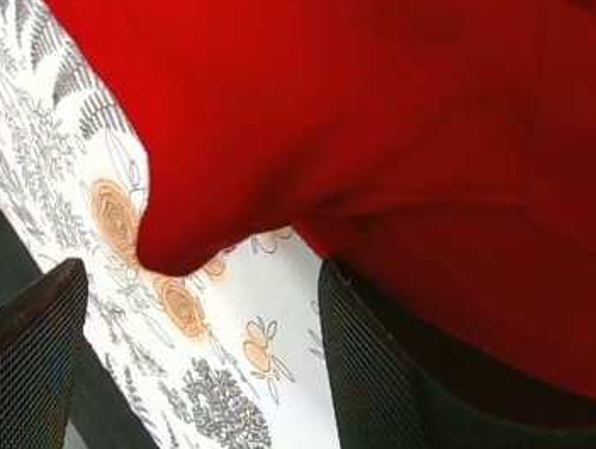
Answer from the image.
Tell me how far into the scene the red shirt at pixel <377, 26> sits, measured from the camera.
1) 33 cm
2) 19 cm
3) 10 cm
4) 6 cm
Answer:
3
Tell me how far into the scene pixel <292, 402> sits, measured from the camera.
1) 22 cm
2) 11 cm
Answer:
1
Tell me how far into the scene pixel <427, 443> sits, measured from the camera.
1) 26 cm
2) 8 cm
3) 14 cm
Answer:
2
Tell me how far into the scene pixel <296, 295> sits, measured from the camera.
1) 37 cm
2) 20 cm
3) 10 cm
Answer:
2
